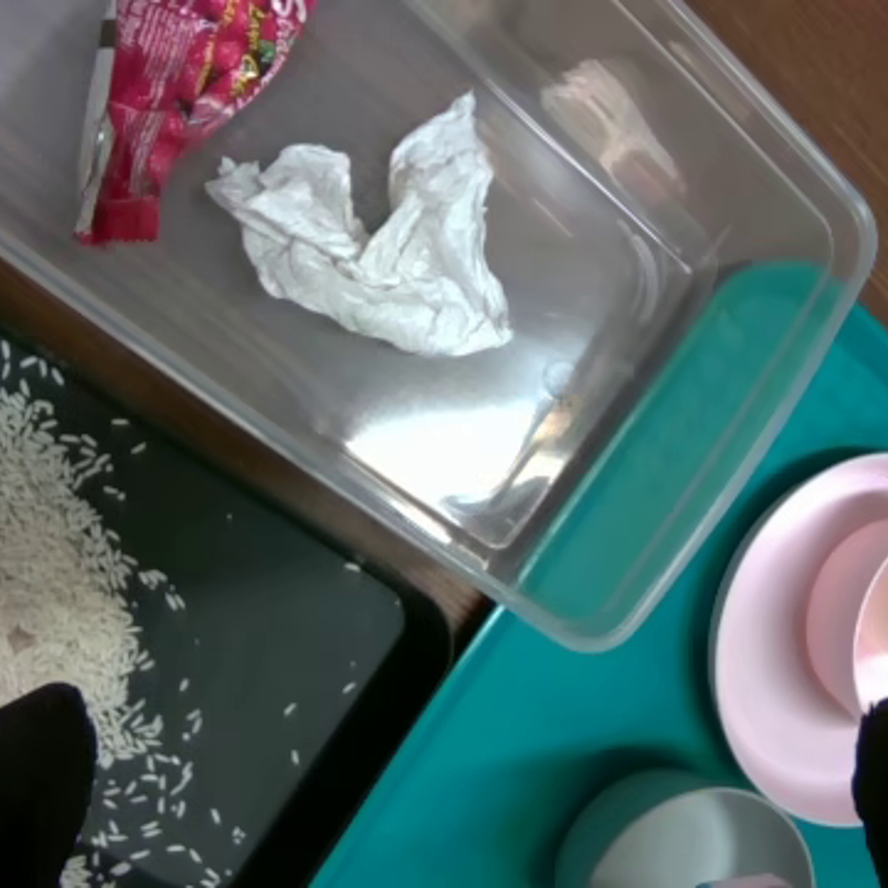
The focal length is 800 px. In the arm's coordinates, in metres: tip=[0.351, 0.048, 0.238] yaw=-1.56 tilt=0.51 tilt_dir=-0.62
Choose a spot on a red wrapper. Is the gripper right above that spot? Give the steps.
Red wrapper: pixel (193, 53)
Going straight down, the gripper lands at: (290, 497)
Offset right in the picture ≈ -0.035 m
Offset up in the picture ≈ 0.160 m
Picture right, in the arm's axes = (cos(yaw), sin(yaw)) = (cos(-1.56), sin(-1.56)) = (0.011, -1.000)
Picture up, in the arm's axes = (-sin(yaw), cos(yaw)) = (1.000, 0.011)
Move = offset right × picture right + offset up × picture up = -0.035 × (0.011, -1.000) + 0.160 × (1.000, 0.011) = (0.160, 0.037) m
New position = tip + move = (0.351, 0.048) + (0.160, 0.037) = (0.511, 0.085) m
Length of the move = √(0.160² + 0.037²) = 0.164 m
Lined up (within 0.02 m)? 0.164 ≥ 0.02, so no
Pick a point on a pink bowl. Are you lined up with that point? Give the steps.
Pink bowl: pixel (862, 674)
Going straight down, the gripper lands at: (290, 497)
Offset right in the picture ≈ 0.248 m
Offset up in the picture ≈ -0.083 m
Picture right, in the arm's axes = (cos(yaw), sin(yaw)) = (cos(-1.56), sin(-1.56)) = (0.011, -1.000)
Picture up, in the arm's axes = (-sin(yaw), cos(yaw)) = (1.000, 0.011)
Move = offset right × picture right + offset up × picture up = 0.248 × (0.011, -1.000) + (-0.083) × (1.000, 0.011) = (-0.080, -0.249) m
New position = tip + move = (0.351, 0.048) + (-0.080, -0.249) = (0.271, -0.201) m
Length of the move = √((-0.080)² + (-0.249)²) = 0.262 m
Lined up (within 0.02 m)? 0.262 ≥ 0.02, so no
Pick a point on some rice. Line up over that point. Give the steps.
Rice: pixel (1, 563)
Going straight down, the gripper lands at: (290, 497)
Offset right in the picture ≈ -0.105 m
Offset up in the picture ≈ -0.021 m
Picture right, in the arm's axes = (cos(yaw), sin(yaw)) = (cos(-1.56), sin(-1.56)) = (0.011, -1.000)
Picture up, in the arm's axes = (-sin(yaw), cos(yaw)) = (1.000, 0.011)
Move = offset right × picture right + offset up × picture up = -0.105 × (0.011, -1.000) + (-0.021) × (1.000, 0.011) = (-0.022, 0.105) m
New position = tip + move = (0.351, 0.048) + (-0.022, 0.105) = (0.329, 0.153) m
Length of the move = √((-0.022)² + 0.105²) = 0.107 m
Lined up already (within 0.02 m)? 0.107 ≥ 0.02, so no
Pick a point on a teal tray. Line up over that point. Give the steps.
Teal tray: pixel (551, 719)
Going straight down, the gripper lands at: (290, 497)
Offset right in the picture ≈ 0.115 m
Offset up in the picture ≈ -0.104 m
Picture right, in the arm's axes = (cos(yaw), sin(yaw)) = (cos(-1.56), sin(-1.56)) = (0.011, -1.000)
Picture up, in the arm's axes = (-sin(yaw), cos(yaw)) = (1.000, 0.011)
Move = offset right × picture right + offset up × picture up = 0.115 × (0.011, -1.000) + (-0.104) × (1.000, 0.011) = (-0.103, -0.116) m
New position = tip + move = (0.351, 0.048) + (-0.103, -0.116) = (0.248, -0.068) m
Length of the move = √((-0.103)² + (-0.116)²) = 0.155 m
Lined up already (within 0.02 m)? 0.155 ≥ 0.02, so no
